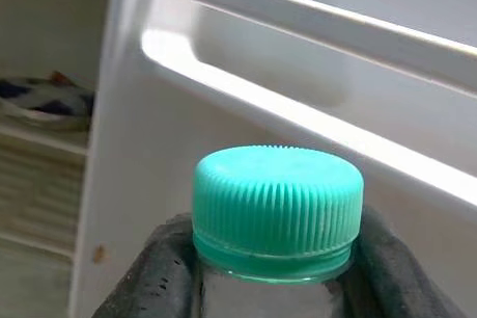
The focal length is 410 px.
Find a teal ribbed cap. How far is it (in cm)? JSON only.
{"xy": [277, 210], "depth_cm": 6.5}
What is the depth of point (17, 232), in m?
0.598
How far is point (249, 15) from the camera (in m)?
0.193
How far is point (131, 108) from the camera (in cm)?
27.0
